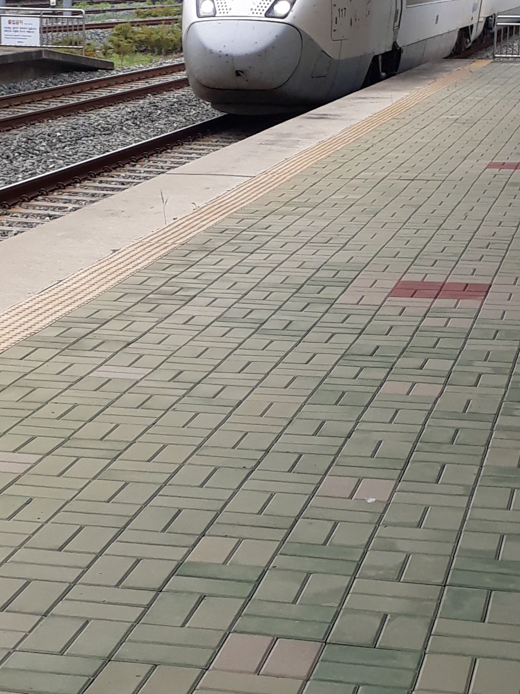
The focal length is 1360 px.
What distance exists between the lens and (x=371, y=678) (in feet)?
10.5

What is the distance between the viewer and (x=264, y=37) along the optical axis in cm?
1374

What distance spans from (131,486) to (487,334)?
2368mm

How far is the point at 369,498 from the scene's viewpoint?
168 inches

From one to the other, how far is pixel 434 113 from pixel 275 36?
2.05 meters

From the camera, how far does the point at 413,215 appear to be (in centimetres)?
898

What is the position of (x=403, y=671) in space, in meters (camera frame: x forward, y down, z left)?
(3.23, 0.77, -0.34)

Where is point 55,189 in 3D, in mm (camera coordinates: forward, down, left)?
(11429, -1325, 1719)

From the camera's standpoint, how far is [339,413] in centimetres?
508

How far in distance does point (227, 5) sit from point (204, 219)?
5744 mm

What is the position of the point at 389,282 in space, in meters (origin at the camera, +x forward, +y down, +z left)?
(7.16, -0.34, -0.67)

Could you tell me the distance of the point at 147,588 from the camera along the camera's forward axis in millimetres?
3636

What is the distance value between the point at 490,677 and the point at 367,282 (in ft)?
13.5

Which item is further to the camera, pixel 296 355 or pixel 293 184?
pixel 293 184

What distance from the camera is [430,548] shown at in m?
3.90

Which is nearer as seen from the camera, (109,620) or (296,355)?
(109,620)

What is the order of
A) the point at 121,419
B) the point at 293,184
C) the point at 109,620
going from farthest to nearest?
the point at 293,184 > the point at 121,419 > the point at 109,620

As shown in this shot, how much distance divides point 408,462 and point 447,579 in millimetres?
899

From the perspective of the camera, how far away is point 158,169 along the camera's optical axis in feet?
41.9

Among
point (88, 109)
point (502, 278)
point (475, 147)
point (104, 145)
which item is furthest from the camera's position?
point (88, 109)

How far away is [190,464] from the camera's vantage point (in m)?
4.55

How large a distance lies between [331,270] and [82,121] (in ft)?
32.2

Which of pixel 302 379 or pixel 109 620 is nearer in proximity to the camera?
pixel 109 620
